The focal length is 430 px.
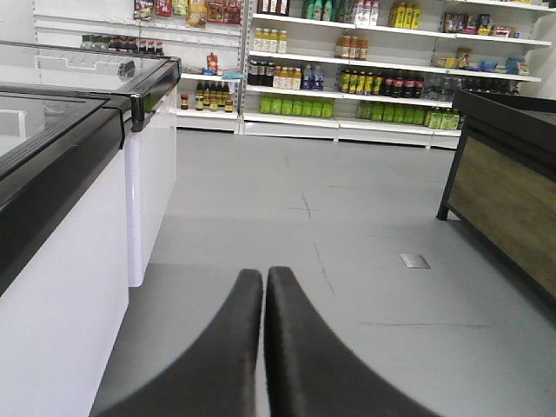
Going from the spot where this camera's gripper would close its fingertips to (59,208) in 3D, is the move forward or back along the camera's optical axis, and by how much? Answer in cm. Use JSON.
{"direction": "forward", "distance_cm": 42.0}

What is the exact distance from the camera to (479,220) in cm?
222.4

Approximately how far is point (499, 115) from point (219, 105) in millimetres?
2563

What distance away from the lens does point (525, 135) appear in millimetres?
1823

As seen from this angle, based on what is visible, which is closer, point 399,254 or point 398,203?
point 399,254

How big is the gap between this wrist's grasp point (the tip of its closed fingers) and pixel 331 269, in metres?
1.90

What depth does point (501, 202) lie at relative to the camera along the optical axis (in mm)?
2060

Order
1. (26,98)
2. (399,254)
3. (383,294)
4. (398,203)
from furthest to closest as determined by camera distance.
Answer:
(398,203) > (399,254) > (383,294) > (26,98)

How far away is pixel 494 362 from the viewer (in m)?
1.50

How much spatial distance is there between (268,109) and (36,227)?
374.5 centimetres

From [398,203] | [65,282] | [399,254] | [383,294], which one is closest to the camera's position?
[65,282]

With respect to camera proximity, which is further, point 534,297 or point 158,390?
point 534,297

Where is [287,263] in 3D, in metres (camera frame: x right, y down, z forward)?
(0.091, 0.342, 1.981)

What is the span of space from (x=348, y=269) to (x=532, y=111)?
1370 millimetres

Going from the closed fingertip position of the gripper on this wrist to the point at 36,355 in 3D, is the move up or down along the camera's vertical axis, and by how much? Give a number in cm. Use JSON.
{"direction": "down", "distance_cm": 17.3}

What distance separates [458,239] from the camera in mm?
2386

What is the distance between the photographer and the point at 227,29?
401.2cm

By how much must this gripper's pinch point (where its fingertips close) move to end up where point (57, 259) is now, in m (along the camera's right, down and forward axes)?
(-0.280, 0.063, 0.456)

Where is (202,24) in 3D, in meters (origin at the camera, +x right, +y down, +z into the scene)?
(-0.600, -1.515, 3.963)

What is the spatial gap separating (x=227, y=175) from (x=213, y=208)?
0.55 meters

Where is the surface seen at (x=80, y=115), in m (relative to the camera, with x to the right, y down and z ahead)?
(-0.326, -0.128, 0.751)

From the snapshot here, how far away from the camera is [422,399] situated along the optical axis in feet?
4.36

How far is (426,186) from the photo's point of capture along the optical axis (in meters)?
3.17

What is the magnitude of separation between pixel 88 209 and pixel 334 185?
2433mm

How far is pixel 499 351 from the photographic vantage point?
61.41 inches

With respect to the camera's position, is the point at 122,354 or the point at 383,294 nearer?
the point at 122,354

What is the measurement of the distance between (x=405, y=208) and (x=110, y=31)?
10.058ft
